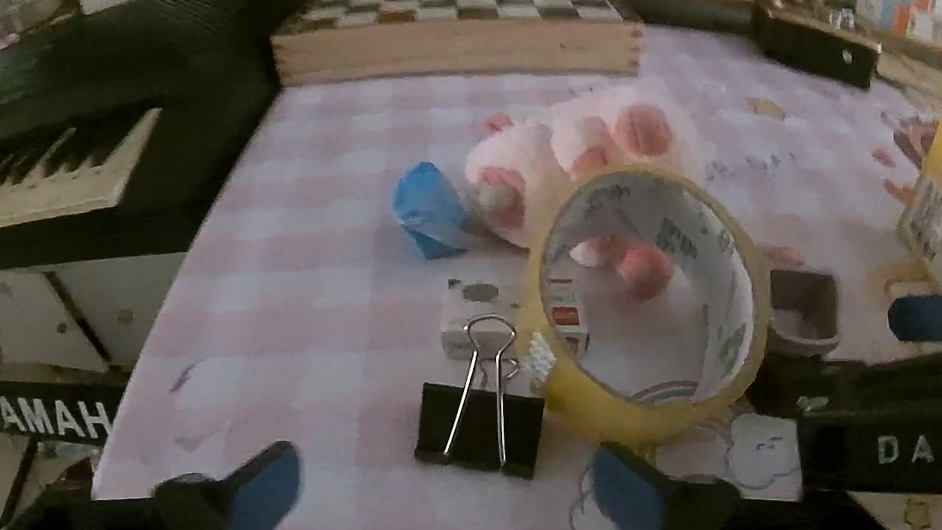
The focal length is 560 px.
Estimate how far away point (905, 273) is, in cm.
23.6
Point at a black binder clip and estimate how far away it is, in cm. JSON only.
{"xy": [480, 429], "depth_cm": 18.3}
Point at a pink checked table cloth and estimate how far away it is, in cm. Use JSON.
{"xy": [329, 298], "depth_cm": 24.8}
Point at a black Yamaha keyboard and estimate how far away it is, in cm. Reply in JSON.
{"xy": [13, 155], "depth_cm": 37.7}
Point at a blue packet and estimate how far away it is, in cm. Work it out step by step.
Location: (428, 209)
Endpoints: (404, 174), (463, 252)
Apparent size = sqrt((463 - 404)^2 + (252 - 174)^2) = 98 px
Actual size ≈ 4.7 cm
Distance from the camera = focal length * actual size / apparent size = 560 * 4.7 / 98 = 26.9 cm
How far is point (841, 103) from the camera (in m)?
0.381
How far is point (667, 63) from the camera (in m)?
0.418
